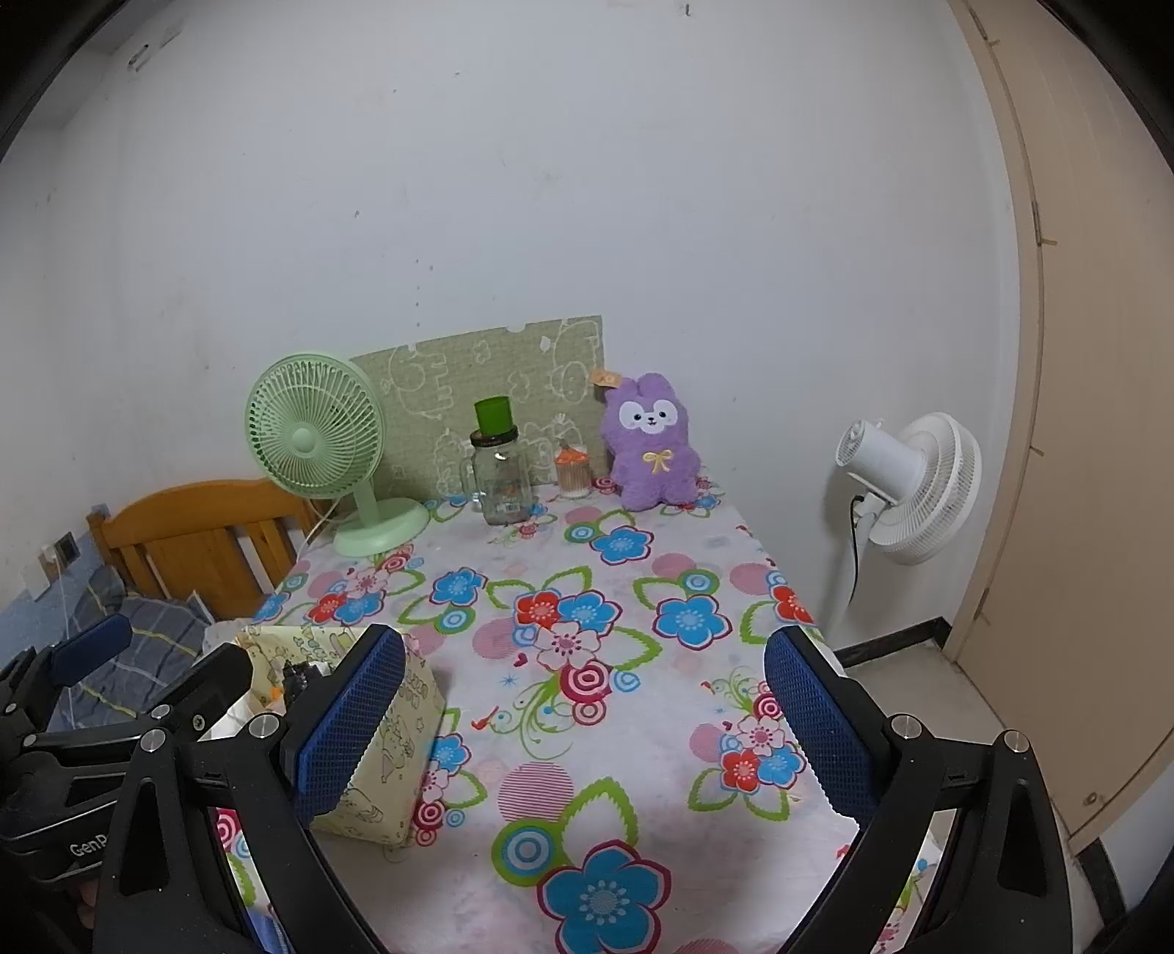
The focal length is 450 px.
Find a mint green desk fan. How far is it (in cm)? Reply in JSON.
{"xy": [312, 415], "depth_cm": 49.6}
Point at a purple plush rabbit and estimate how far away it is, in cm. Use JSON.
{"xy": [646, 422], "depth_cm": 66.3}
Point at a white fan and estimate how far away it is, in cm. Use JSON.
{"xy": [923, 475], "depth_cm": 60.8}
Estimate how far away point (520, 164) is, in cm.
56.3
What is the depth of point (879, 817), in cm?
4.4
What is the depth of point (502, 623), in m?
0.472
